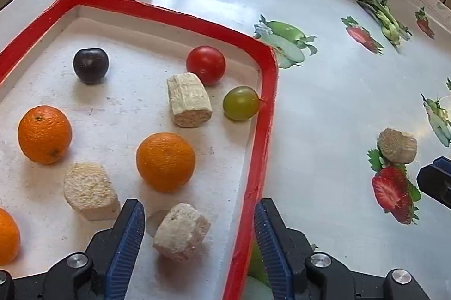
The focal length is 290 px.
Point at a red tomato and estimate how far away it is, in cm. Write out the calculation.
Pixel: (206, 62)
Opposite edges: (191, 51), (222, 76)
Size in the image = √((222 - 191)² + (76 - 51)²) = 40 px
Physical size ≈ 3.1 cm
Depth = focal length × physical size / size in the image = 290 × 3.1 / 40 = 22.5 cm
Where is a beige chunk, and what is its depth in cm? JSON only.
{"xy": [90, 193], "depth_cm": 13.7}
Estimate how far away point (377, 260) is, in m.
0.176
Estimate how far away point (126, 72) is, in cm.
22.6
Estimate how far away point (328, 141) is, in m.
0.233
